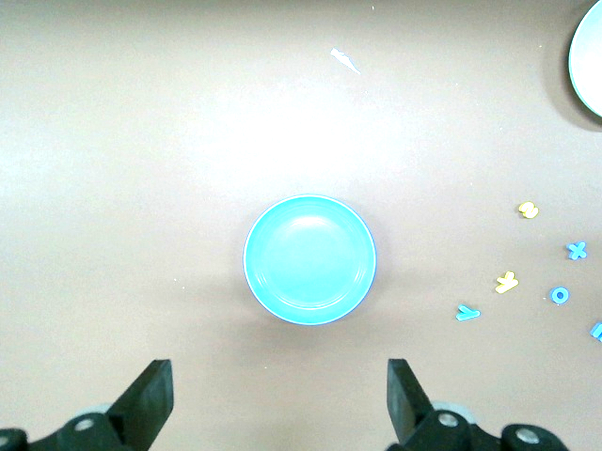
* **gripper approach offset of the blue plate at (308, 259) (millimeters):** 401
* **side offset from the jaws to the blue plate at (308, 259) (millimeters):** right 17
